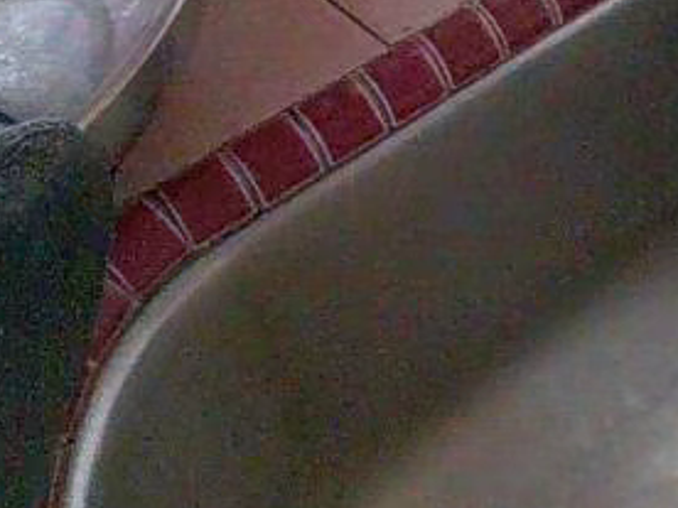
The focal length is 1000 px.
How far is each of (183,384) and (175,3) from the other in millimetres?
91

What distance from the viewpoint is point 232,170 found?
0.240 m

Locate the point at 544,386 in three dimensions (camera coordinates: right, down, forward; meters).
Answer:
(0.071, 0.045, 0.345)

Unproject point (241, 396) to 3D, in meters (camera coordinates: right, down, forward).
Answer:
(-0.025, 0.036, 0.263)

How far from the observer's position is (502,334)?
32.7cm

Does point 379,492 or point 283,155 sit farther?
point 379,492

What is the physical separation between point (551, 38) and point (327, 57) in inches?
2.47

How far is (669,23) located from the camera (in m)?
0.287

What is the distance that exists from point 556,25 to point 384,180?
0.066 metres

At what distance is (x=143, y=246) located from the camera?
23.2 centimetres

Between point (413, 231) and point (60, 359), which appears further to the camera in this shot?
point (413, 231)

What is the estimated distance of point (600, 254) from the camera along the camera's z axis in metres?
0.333

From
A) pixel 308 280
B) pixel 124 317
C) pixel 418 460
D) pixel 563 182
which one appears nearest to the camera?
pixel 124 317

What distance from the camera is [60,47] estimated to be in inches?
10.36

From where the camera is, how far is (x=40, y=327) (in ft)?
0.266

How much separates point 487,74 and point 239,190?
0.075 m

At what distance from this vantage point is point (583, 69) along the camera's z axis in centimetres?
27.7

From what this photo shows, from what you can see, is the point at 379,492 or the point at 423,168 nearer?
the point at 423,168

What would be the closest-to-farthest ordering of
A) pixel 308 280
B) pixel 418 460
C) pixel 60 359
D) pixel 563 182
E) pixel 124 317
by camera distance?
pixel 60 359
pixel 124 317
pixel 308 280
pixel 563 182
pixel 418 460

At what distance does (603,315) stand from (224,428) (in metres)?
0.153

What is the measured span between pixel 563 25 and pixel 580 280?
10.2 cm

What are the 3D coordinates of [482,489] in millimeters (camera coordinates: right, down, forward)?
(48, 77, 337)

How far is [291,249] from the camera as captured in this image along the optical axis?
250mm
